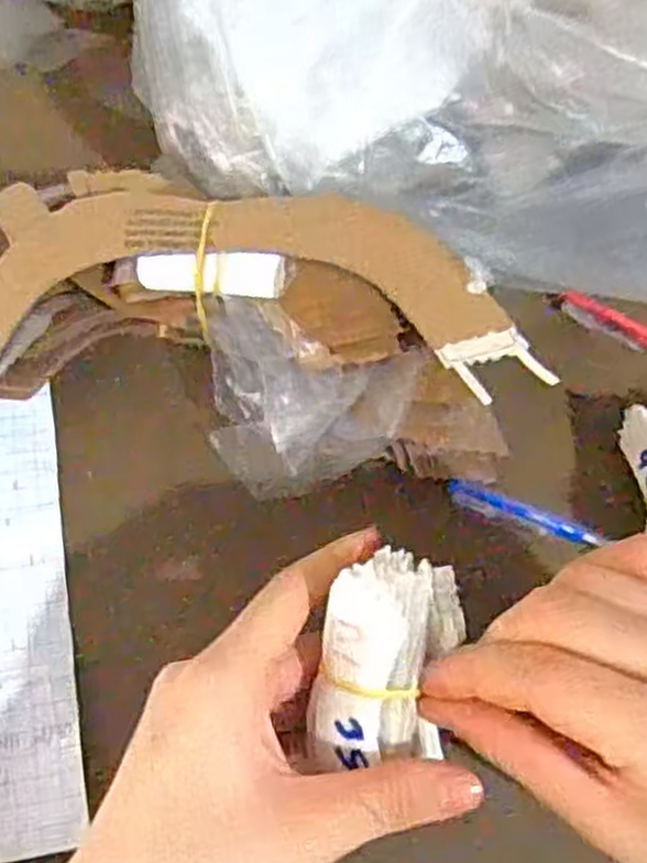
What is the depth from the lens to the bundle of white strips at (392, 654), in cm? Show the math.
Edge pixels: (403, 549), (365, 768)
Real size parallel to the image plane ≈ 6.9 cm
Size in the image = √((403 - 365)² + (768 - 549)²) = 222 px
Focal length ≈ 860 px
Distance = focal length · real size / size in the image = 860 · 6.9 / 222 = 26.7 cm
